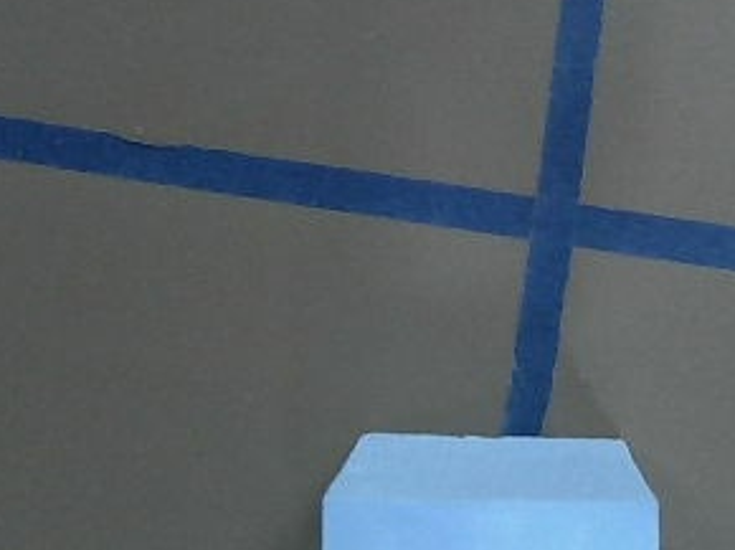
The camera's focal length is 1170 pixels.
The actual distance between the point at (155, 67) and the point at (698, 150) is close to 12.7 centimeters.
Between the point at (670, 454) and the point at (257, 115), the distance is 12.3 centimeters.
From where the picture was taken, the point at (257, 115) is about 27.3 centimeters away.
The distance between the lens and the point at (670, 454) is 26.5 centimeters.
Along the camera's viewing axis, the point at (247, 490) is 27.7 centimeters out.
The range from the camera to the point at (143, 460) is 28.0 centimeters.
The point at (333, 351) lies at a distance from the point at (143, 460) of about 5.1 centimeters.
